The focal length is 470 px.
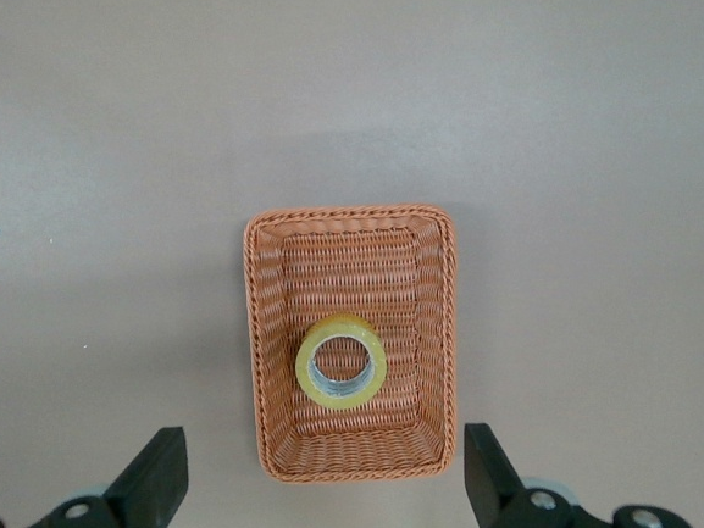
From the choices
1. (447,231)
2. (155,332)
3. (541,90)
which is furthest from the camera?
(155,332)

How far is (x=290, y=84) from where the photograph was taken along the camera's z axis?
577 mm

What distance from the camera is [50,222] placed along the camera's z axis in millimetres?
599

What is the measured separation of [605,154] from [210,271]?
1.724ft

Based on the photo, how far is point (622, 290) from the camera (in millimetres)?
615

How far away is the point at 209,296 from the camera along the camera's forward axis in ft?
2.02

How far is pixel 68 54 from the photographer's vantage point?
1.867ft

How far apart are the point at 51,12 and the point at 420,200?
499 mm

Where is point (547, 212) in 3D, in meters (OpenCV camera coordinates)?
(0.250, -0.066, 0.601)

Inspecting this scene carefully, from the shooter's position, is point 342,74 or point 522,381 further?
point 522,381

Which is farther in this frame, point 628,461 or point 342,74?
point 628,461

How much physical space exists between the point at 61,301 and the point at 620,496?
807 millimetres

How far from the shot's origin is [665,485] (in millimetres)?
655

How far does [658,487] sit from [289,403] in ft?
1.74

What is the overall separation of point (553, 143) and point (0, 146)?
69.0 centimetres

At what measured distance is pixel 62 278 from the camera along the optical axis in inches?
24.00

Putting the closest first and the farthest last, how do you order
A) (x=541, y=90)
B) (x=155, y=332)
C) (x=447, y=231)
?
(x=447, y=231)
(x=541, y=90)
(x=155, y=332)

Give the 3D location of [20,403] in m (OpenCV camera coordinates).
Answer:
(-0.443, 0.186, 0.630)

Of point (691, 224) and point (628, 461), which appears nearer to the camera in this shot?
point (691, 224)

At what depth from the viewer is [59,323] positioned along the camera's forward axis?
0.62 meters

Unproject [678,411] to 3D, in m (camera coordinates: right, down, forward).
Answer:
(0.450, 0.203, 0.640)

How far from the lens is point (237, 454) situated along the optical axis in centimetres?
64.5

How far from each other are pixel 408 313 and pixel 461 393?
0.13 meters
